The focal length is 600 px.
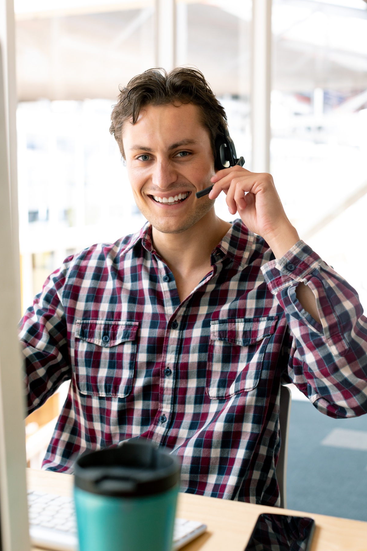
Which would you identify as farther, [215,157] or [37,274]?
[37,274]

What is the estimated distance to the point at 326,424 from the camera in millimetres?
3578

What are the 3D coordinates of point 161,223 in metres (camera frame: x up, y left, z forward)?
(0.12, 0.05, 1.38)

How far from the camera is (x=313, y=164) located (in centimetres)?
352

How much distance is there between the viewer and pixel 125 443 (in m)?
0.47

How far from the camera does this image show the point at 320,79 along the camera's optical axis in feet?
11.4

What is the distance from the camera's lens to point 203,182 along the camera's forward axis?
142cm

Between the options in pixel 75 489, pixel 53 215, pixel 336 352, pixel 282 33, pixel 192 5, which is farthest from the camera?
pixel 282 33

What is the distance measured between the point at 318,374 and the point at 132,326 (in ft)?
1.37

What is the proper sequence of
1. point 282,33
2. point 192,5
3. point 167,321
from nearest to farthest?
point 167,321
point 192,5
point 282,33

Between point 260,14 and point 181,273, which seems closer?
point 181,273

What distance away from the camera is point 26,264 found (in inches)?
85.1

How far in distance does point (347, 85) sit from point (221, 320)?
261 cm

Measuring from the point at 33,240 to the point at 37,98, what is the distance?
0.47m

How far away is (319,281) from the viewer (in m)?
1.12

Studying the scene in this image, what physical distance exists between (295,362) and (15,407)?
0.83m

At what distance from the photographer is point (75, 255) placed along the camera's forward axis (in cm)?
147

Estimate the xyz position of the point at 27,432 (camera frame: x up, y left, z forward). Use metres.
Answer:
(-0.61, 0.60, 2.35)

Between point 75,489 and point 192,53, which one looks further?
point 192,53

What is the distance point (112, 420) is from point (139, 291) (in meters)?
0.29

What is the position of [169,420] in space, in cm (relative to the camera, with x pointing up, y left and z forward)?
(-30, 3, 124)

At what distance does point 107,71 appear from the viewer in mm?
2400

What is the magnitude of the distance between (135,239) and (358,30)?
8.37ft
